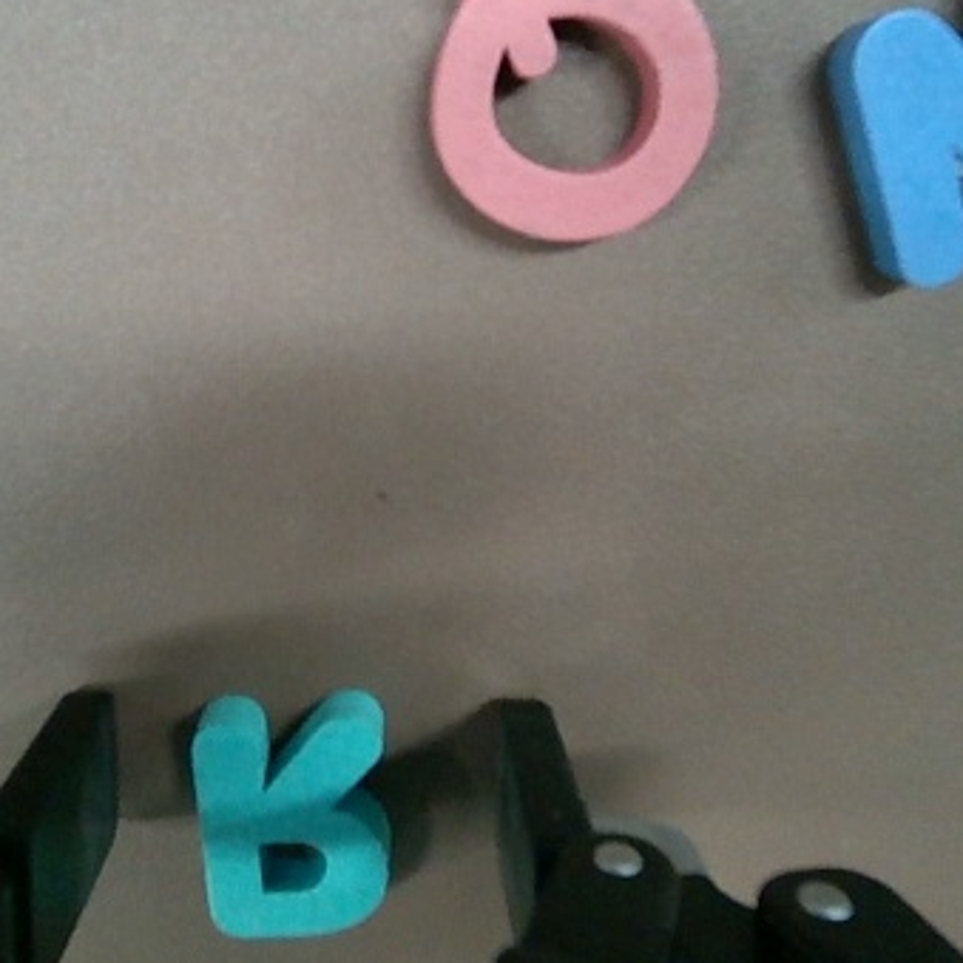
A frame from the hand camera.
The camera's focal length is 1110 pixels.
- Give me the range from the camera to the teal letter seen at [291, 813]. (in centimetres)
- The depth is 14.4 centimetres.
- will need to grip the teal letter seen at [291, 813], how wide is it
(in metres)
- 0.024 metres wide.
